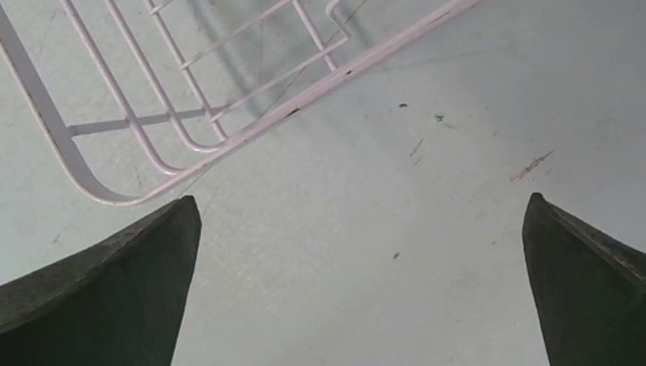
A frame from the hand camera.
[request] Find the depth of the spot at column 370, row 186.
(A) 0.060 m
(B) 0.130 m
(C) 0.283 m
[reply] (C) 0.283 m
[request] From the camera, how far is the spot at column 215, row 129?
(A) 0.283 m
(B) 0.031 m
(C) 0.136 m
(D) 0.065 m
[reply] (A) 0.283 m
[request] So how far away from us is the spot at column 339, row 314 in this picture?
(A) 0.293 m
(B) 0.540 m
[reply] (A) 0.293 m
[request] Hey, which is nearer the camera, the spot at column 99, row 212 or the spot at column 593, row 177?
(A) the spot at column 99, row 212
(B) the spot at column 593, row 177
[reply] (B) the spot at column 593, row 177
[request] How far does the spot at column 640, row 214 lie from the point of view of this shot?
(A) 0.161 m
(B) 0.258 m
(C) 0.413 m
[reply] (B) 0.258 m
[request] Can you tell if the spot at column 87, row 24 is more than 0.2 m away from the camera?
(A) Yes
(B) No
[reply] (A) Yes
